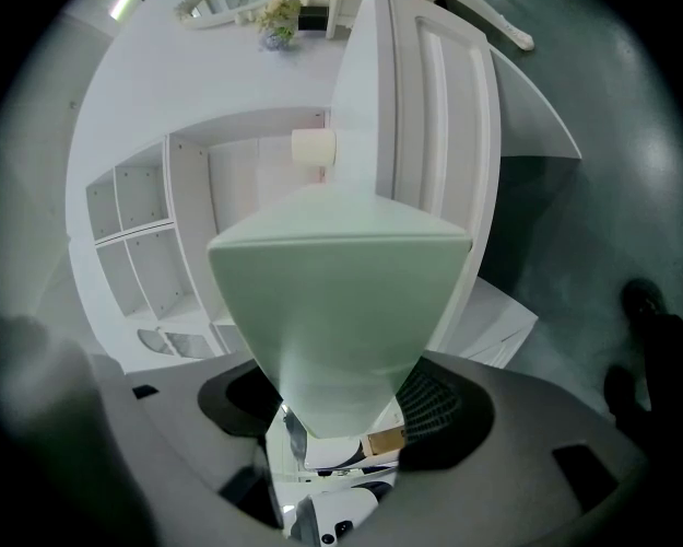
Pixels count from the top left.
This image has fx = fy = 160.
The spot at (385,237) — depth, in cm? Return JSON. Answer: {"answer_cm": 3.3}
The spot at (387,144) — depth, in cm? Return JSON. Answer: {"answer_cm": 10.4}
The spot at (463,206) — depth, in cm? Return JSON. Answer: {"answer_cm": 14.0}
